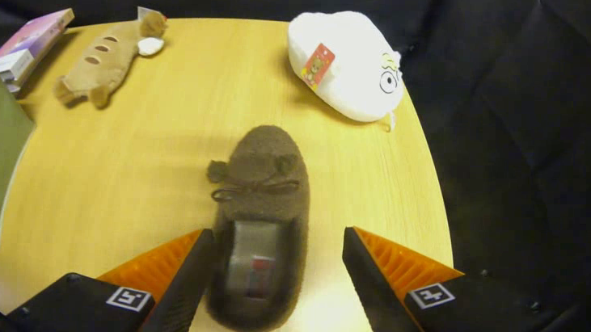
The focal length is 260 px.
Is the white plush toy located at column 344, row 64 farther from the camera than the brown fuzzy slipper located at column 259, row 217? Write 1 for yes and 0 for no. 1
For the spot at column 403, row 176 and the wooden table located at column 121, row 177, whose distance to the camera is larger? the spot at column 403, row 176
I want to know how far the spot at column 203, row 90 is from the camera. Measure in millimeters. 372mm
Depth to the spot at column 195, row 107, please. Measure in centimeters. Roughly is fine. 35cm
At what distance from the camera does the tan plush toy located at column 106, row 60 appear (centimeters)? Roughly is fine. 31cm
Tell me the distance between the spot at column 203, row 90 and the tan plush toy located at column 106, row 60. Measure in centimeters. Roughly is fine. 18cm
